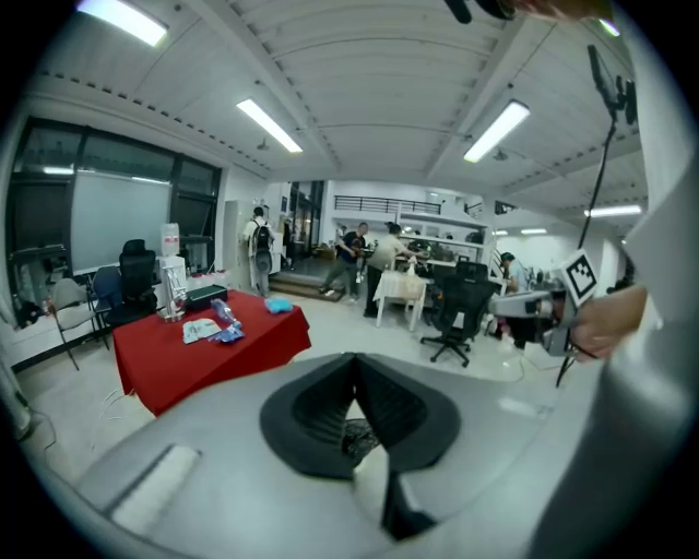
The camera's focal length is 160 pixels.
Is the spot at (281, 307) farther from the camera than the spot at (431, 345), or is it the other way around?
=> spot at (431, 345)
How much more distant than the spot at (358, 331) is the spot at (391, 312) (meters)? Leave out the unit.
=> 0.68
Would you say the spot at (414, 348) lies more than 4.2 metres from where the camera is?
=> Nope
If I'm looking through this camera, how far away is the spot at (215, 180) (meters)? Leave out the unit.
=> 2.56
Estimate the distance between the camera and the spot at (469, 180). Give it in meters. Leave out the unit.
=> 3.00
